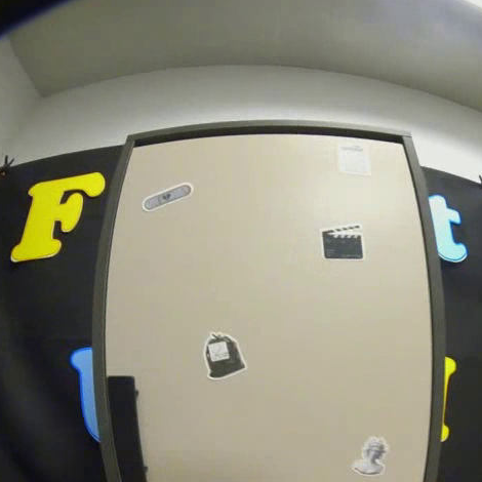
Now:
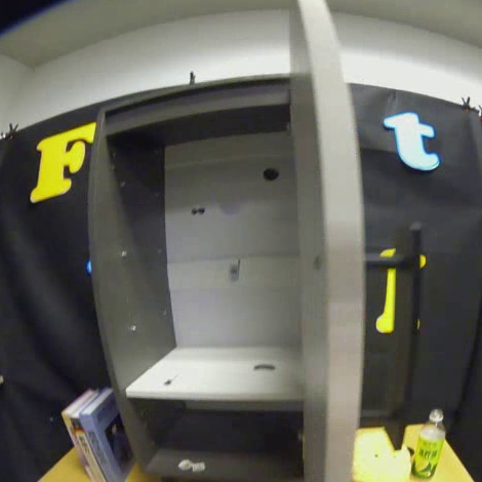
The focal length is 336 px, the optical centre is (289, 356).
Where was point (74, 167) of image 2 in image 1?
[67, 225]
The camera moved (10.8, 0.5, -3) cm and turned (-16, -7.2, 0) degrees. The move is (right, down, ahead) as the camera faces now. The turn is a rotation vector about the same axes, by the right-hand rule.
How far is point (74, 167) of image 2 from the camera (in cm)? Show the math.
Same point in image 1: (67, 225)
Lens distortion: too large to triangulate
Depth by eye: about 77.9 cm
